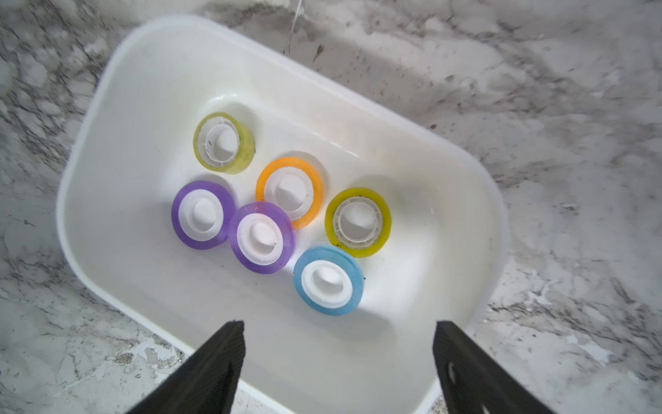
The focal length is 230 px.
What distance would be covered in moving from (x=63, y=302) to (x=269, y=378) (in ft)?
0.759

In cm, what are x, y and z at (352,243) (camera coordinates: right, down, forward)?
(1.4, 2.6, 17.2)

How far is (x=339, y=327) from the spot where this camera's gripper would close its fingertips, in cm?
10.4

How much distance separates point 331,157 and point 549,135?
16.1 centimetres

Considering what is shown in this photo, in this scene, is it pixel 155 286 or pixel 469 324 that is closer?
pixel 469 324

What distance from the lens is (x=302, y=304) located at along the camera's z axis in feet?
0.633

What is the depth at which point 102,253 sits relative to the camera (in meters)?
0.151

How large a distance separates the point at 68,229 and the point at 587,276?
351 millimetres

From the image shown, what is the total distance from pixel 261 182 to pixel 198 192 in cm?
5.6

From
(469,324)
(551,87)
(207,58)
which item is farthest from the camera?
(551,87)

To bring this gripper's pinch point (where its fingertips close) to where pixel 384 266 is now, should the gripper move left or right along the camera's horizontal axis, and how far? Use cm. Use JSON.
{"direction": "right", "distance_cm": 4.1}

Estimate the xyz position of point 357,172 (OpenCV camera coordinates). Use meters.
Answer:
(0.020, -0.024, 0.183)

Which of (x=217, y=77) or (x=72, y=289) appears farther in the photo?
(x=72, y=289)

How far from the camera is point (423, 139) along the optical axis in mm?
118

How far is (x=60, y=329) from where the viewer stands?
21.7 cm

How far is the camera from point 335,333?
19.0cm

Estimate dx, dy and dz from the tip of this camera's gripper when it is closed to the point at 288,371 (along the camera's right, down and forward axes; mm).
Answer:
(-28, 44, 47)

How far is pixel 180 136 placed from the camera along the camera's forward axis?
0.636 feet

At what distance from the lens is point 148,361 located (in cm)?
21.0

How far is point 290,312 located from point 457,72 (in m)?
0.221

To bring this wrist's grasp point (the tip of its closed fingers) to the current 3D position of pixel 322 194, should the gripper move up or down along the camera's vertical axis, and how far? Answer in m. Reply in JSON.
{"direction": "up", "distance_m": 0.059}

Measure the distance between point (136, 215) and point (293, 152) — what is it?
0.130 m

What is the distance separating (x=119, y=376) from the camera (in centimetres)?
21.3

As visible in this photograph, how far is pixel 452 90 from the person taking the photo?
0.175 metres

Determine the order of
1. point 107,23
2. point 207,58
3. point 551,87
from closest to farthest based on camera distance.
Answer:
point 207,58 < point 551,87 < point 107,23

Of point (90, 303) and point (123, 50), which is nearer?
point (123, 50)

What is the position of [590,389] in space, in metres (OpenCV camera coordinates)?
(0.191, 0.128, 0.172)
